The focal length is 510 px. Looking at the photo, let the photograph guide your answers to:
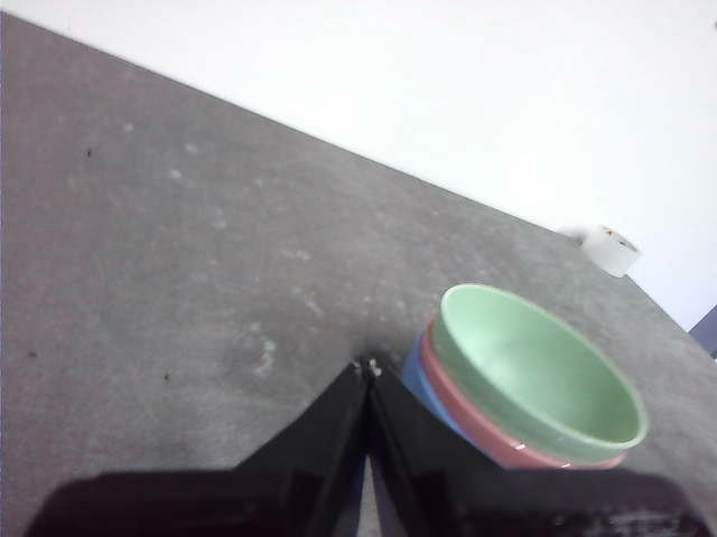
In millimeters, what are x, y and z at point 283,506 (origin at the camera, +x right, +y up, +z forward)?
(-9, -24, 52)

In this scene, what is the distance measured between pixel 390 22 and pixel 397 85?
0.092 meters

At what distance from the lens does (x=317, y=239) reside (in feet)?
1.807

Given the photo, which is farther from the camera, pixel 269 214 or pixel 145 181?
pixel 269 214

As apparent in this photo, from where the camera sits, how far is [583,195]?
1.023 meters

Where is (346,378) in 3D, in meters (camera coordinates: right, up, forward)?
(-0.005, -0.025, 0.114)

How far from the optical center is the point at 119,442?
0.888ft

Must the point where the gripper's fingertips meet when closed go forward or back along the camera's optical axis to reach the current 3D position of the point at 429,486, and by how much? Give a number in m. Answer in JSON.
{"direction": "back", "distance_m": 0.069}

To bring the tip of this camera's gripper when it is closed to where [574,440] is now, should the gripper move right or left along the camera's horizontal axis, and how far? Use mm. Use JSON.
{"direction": "right", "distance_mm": 107}

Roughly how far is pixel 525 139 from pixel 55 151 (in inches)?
29.05

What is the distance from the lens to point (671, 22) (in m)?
0.835

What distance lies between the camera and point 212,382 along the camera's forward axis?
0.331 m

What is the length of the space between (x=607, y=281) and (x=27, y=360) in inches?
37.72

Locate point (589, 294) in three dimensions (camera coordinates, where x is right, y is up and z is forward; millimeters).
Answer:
(378, -43, 867)

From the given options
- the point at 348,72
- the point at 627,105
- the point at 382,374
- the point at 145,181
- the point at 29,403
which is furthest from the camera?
the point at 627,105

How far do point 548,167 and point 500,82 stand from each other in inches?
8.38

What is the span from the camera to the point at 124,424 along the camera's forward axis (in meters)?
0.280

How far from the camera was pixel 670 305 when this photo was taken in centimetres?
128.9

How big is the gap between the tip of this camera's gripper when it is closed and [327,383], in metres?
0.260

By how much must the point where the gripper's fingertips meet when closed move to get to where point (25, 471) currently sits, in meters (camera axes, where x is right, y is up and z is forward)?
(-0.159, -0.068, 0.105)

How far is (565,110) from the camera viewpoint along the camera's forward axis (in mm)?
893

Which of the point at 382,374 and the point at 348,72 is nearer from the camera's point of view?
the point at 382,374

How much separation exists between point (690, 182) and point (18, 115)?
115.2 centimetres

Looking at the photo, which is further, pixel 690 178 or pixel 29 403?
pixel 690 178

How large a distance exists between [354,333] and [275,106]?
45.4 centimetres

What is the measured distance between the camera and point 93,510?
5.2 cm

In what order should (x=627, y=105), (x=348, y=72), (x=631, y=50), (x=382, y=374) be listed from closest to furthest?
(x=382, y=374), (x=348, y=72), (x=631, y=50), (x=627, y=105)
